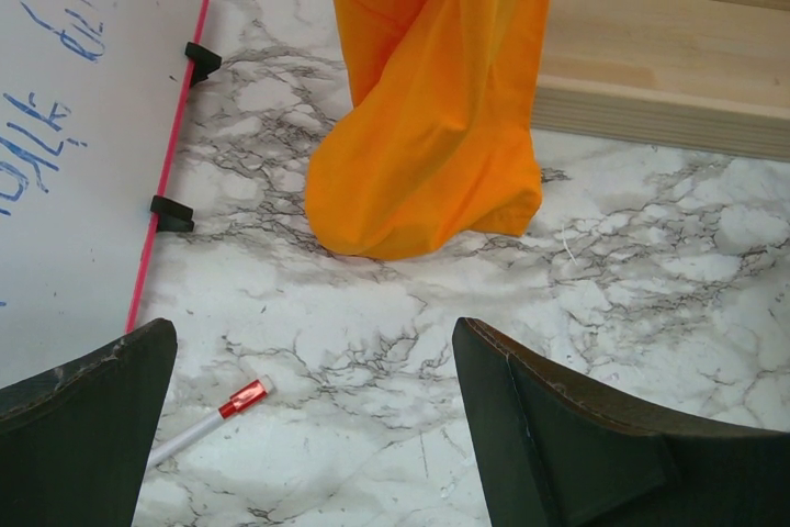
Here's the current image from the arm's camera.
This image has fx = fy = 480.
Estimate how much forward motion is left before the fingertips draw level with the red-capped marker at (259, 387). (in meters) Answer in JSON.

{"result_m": 0.069}

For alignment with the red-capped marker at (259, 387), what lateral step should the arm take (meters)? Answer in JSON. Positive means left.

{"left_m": 0.049}

